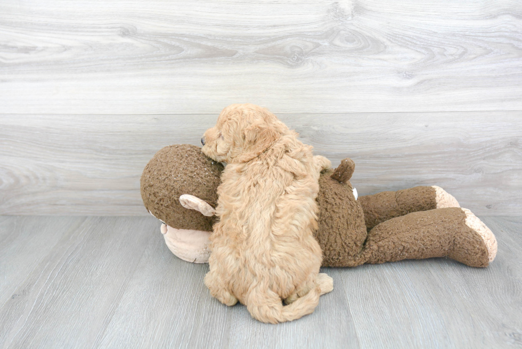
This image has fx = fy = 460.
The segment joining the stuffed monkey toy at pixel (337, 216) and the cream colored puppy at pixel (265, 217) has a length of 6 in.
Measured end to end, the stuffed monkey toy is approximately 22 in.
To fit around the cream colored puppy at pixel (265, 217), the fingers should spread 6 in.
